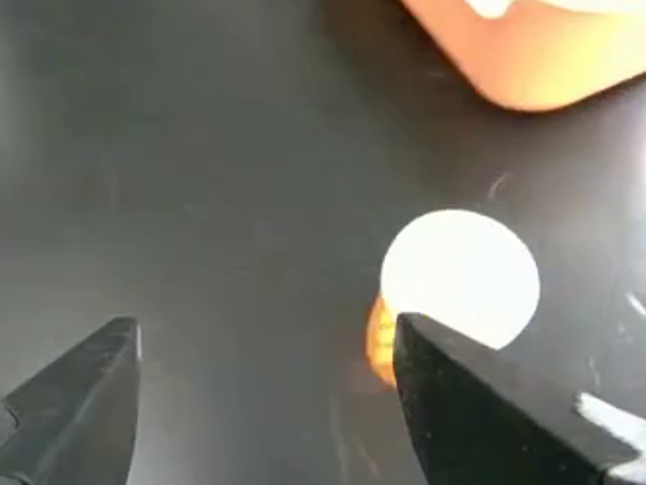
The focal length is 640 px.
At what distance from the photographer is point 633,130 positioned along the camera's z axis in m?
0.312

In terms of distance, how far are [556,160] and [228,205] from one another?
0.146m

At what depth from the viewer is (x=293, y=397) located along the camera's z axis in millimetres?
240

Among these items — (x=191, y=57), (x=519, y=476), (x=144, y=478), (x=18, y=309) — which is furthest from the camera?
(x=191, y=57)

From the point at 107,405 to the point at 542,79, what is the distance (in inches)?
10.09

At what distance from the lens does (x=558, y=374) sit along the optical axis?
0.831 ft

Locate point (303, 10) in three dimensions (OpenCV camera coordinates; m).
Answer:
(-0.011, -0.121, 0.335)

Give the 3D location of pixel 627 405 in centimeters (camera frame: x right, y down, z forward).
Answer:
(10.8, 5.9, 25.0)

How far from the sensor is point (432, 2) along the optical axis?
0.303m

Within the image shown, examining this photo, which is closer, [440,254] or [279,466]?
[440,254]

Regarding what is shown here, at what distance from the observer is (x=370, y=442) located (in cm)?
23.5

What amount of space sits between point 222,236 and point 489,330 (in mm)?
123

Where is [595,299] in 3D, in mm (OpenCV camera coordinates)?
(105, 22, 269)

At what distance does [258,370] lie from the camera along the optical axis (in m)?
0.243

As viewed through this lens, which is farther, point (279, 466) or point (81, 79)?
point (81, 79)

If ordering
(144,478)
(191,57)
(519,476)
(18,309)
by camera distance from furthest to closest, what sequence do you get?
(191,57), (18,309), (144,478), (519,476)

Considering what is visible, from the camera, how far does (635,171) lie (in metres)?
0.300

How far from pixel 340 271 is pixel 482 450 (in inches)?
7.24

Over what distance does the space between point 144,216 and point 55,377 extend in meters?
0.201

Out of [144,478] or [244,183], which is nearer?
[144,478]

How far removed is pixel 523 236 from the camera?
0.921 feet

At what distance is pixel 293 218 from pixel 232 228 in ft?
0.087

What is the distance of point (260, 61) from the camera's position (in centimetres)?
31.7
